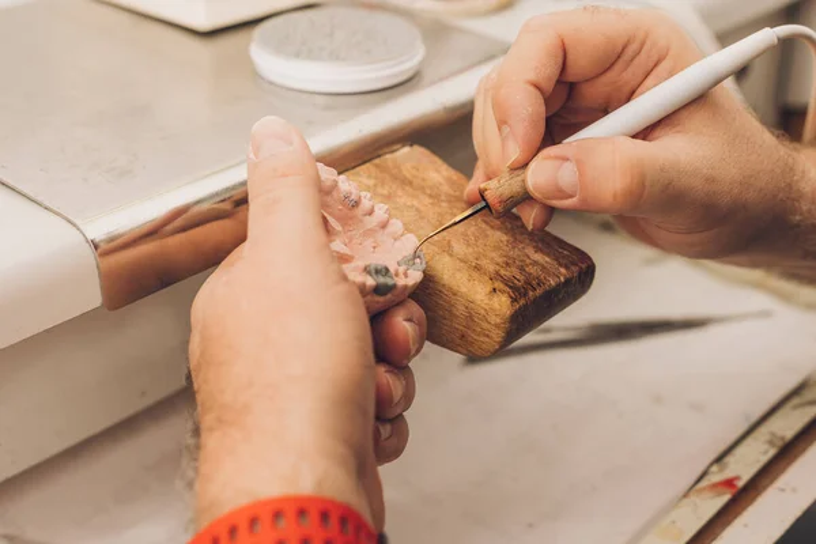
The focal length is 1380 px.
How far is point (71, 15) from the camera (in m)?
0.78
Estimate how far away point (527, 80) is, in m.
0.64
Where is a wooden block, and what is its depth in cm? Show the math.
Location: (473, 257)
Opposite edges: (370, 162), (541, 323)
Apparent size = √((541 − 370)² + (323 − 162)²) = 235 px
Physical size ≈ 10.2 cm
Distance from the camera = focal length × physical size / apparent size = 1380 × 10.2 / 235 = 59.9 cm
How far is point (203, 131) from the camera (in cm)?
65.7
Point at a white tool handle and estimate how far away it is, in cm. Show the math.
Location: (679, 89)
Opposite edges: (565, 140), (777, 37)
Apparent size = √((777 − 565)² + (140 − 37)²) = 236 px
Physical size ≈ 10.3 cm
Distance from the camera = focal length × physical size / apparent size = 1380 × 10.3 / 236 = 60.2 cm
